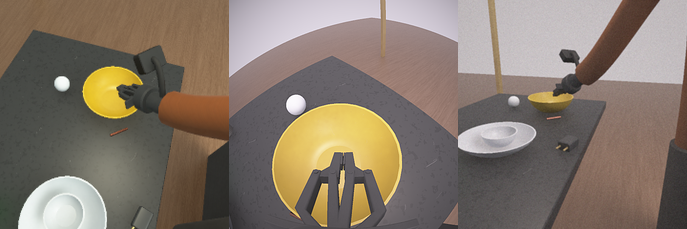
Query: Out of pixel (432, 153) and pixel (366, 82), which is closer in?
[A] pixel (432, 153)
[B] pixel (366, 82)
Result: A
Query: Out of the ball at (296, 104) and the bowl at (319, 148), which is closer in?
[A] the ball
[B] the bowl
Result: B
Query: Out of pixel (299, 92) and pixel (280, 200), which is closer in?
[A] pixel (299, 92)
[B] pixel (280, 200)
Result: B
Query: Out of pixel (340, 89) and pixel (303, 134), which is closer in?
[A] pixel (340, 89)
[B] pixel (303, 134)
Result: B
Query: How far does the camera sit from pixel (317, 65)?
[A] 69.3 cm
[B] 220.6 cm
[C] 38.8 cm
[D] 123.6 cm
Result: C
